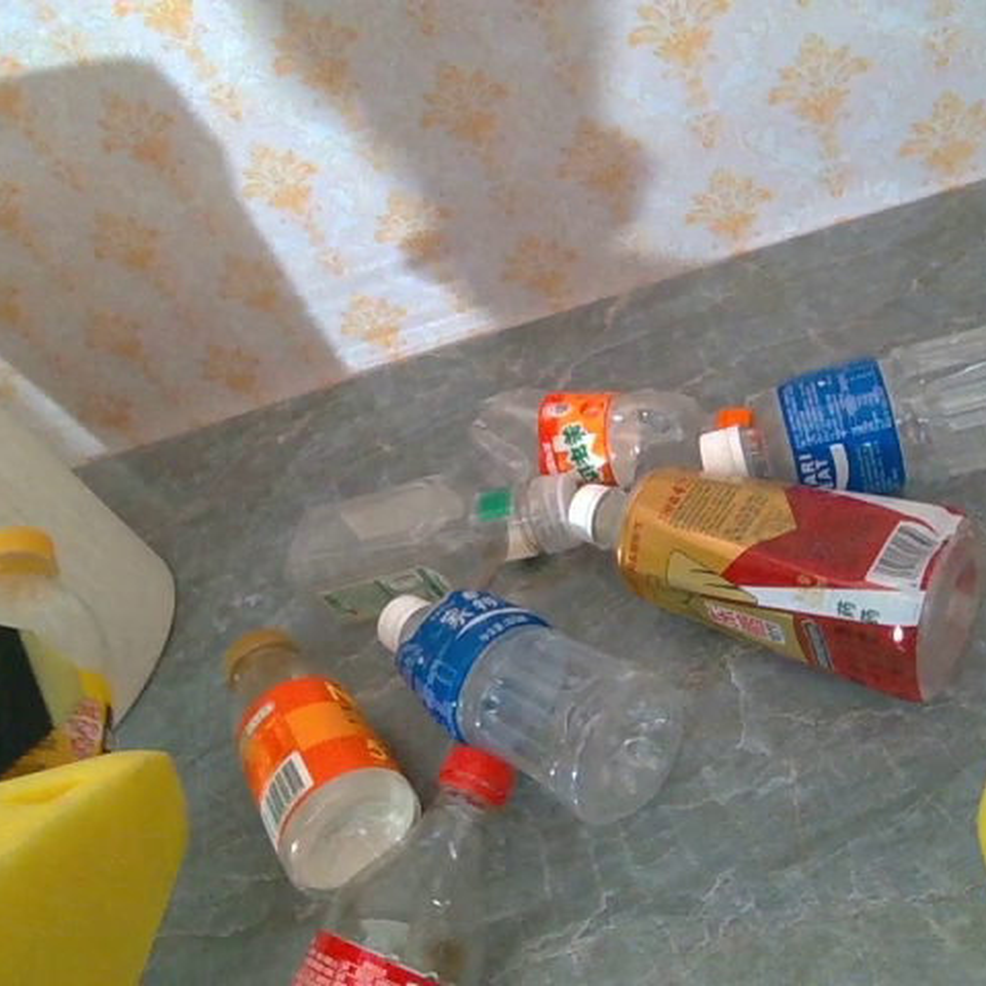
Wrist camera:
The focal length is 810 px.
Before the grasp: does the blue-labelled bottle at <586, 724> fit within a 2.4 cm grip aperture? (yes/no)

No

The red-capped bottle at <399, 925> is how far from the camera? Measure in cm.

28.8

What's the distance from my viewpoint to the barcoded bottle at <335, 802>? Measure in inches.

12.5

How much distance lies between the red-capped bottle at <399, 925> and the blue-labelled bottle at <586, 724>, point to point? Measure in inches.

3.9

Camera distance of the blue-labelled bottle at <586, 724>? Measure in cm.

29.6

